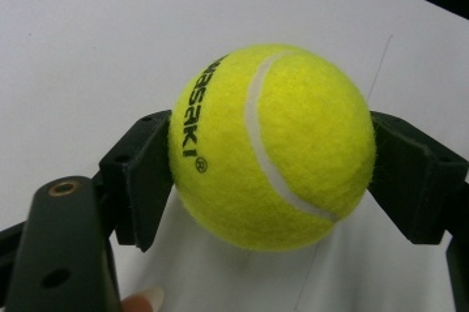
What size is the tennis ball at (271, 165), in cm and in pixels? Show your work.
Physical size ≈ 6.1 cm
Edge pixels: (271, 45), (271, 249)
Size in the image = 249 − 45 = 204 px
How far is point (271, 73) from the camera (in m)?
0.076
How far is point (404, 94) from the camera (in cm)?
17.5
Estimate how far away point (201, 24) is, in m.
0.170
